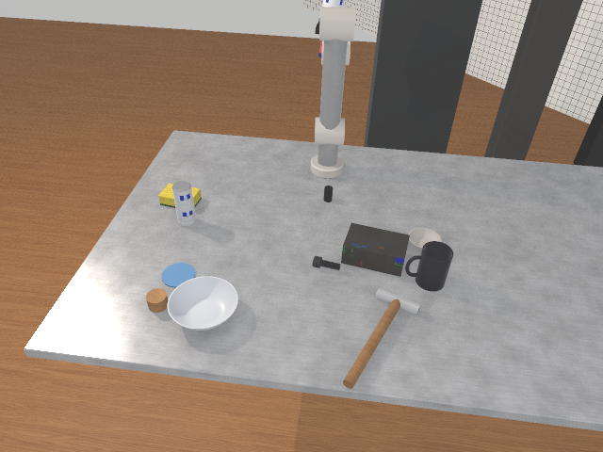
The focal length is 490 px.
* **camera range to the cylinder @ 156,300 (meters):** 1.2
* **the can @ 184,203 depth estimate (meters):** 1.4
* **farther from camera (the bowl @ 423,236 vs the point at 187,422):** point at 187,422
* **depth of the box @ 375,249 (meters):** 1.3
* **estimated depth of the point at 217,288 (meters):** 1.2
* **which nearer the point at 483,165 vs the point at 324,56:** point at 324,56
